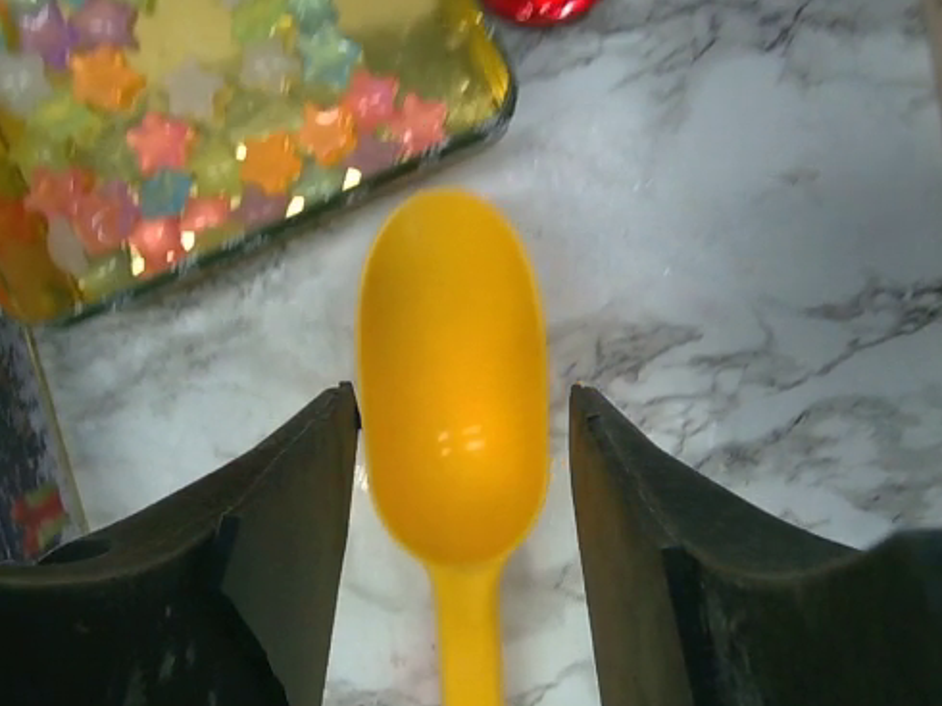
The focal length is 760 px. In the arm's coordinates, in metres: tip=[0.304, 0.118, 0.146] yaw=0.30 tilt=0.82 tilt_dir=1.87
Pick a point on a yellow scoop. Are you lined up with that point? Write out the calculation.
Yellow scoop: pixel (452, 370)
Where the gripper would land if it went straight down: (474, 360)
Error right in the image: about -0.006 m
Error up in the image: about -0.003 m
Image right, in the arm's axes = (cos(yaw), sin(yaw)) = (cos(0.30), sin(0.30)) = (0.955, 0.296)
Image up, in the arm's axes = (-sin(yaw), cos(yaw)) = (-0.296, 0.955)
Move = error right * image right + error up * image up = -0.006 * (0.955, 0.296) + (-0.003) * (-0.296, 0.955) = (-0.005, -0.005) m
Goal = tip + move = (0.304, 0.118) + (-0.005, -0.005) = (0.299, 0.113) m
Distance to move = sqrt((-0.005)^2 + (-0.005)^2) = 0.007 m
Lined up (within 0.02 m)? 0.007 < 0.02, so yes
